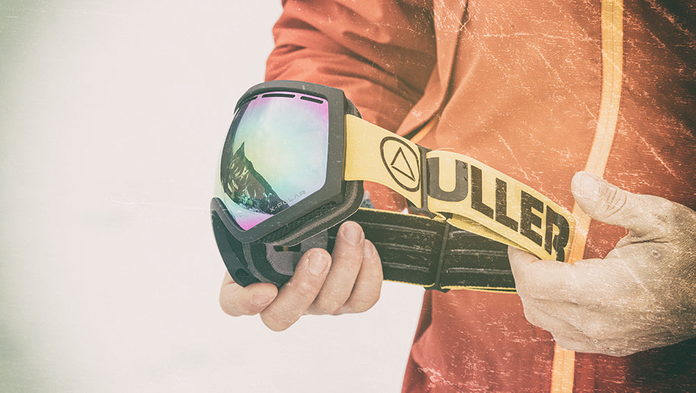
Looking at the yellow goggle strap at (458, 190), how wide is it?
(a) 1.8 in
(b) 0.4 in
(c) 0.8 in
Answer:
(a) 1.8 in
